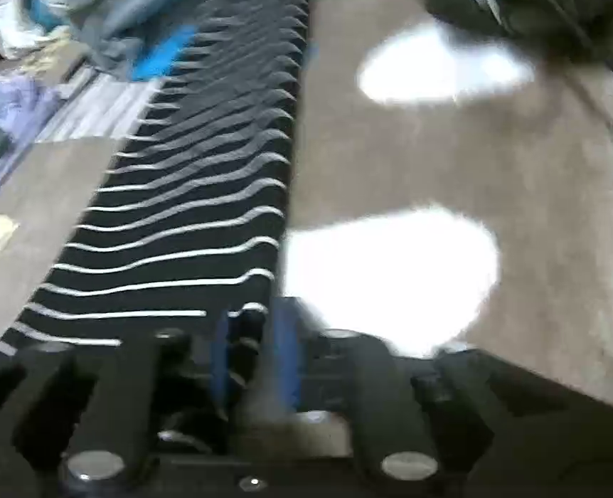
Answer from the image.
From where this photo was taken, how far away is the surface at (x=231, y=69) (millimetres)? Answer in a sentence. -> The range from the camera to the surface at (x=231, y=69) is 267 mm.
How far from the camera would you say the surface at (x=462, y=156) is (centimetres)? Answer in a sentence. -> Seen from the camera, the surface at (x=462, y=156) lies at a depth of 15.9 cm.
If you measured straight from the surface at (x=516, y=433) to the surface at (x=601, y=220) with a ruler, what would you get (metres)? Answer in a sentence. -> distance from the surface at (x=516, y=433) to the surface at (x=601, y=220) is roughly 0.078 m
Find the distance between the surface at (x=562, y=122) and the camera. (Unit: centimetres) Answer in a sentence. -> The surface at (x=562, y=122) has a depth from the camera of 14.4 cm.
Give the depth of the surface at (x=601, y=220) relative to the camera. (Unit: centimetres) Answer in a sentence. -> Relative to the camera, the surface at (x=601, y=220) sits at a depth of 12.1 cm.
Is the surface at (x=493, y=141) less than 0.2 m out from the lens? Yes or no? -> Yes
